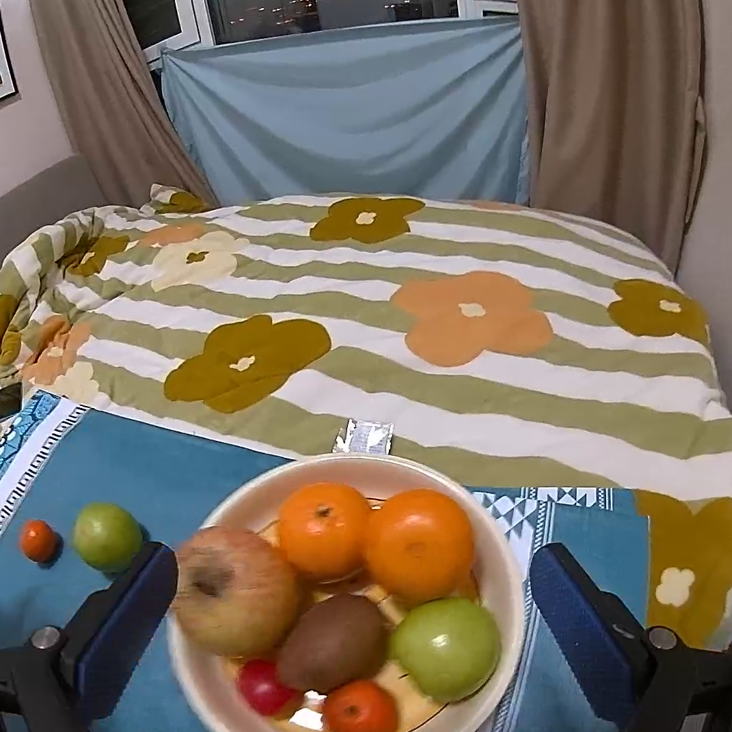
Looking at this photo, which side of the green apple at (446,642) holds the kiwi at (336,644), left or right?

left

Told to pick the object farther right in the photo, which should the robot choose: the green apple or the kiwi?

the green apple

